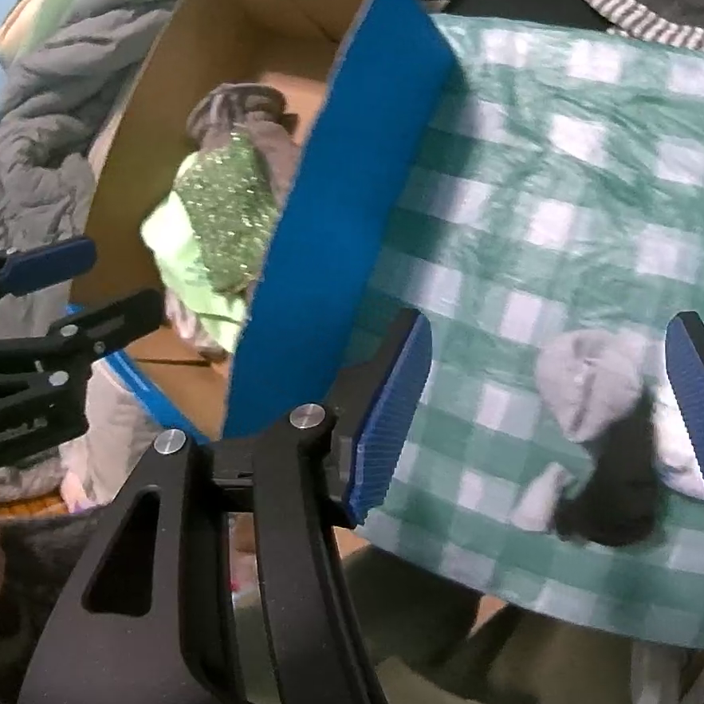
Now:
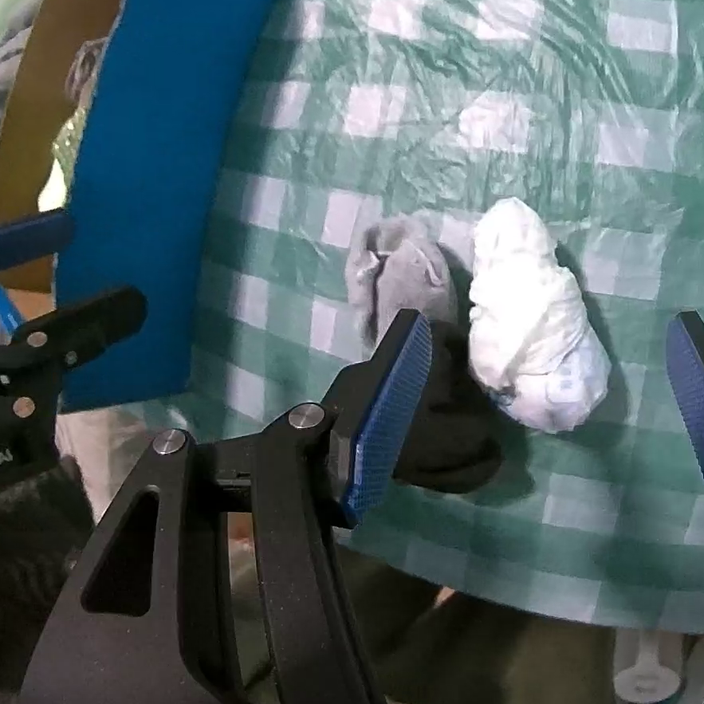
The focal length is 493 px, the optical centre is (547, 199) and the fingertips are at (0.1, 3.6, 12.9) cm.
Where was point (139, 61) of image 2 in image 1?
[335, 135]
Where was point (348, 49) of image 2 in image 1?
[533, 162]
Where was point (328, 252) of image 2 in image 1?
[507, 344]
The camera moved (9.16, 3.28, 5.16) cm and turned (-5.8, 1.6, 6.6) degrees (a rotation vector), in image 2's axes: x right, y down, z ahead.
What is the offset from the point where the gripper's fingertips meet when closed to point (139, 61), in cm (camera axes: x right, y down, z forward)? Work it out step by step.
Same point in image 1: (335, 135)
Lens distortion: too large to triangulate
Depth ≈ 18.5 cm
Right of the camera ≈ -21.5 cm
Down from the camera ≈ -7.3 cm
Offset = (right, down, depth) − fingertips = (-21.5, -7.3, 18.5) − (0.1, 3.6, 12.9) = (-21.6, -10.9, 5.6) cm
Between the fingers? no
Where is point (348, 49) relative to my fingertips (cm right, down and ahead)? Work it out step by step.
Same point in image 1: (533, 162)
Lens distortion: too large to triangulate
Depth ≈ 25.8 cm
Right of the camera ≈ -11.4 cm
Down from the camera ≈ -8.7 cm
Offset = (right, down, depth) − fingertips = (-11.4, -8.7, 25.8) − (0.1, 3.6, 12.9) = (-11.5, -12.3, 12.9) cm
Between the fingers? no
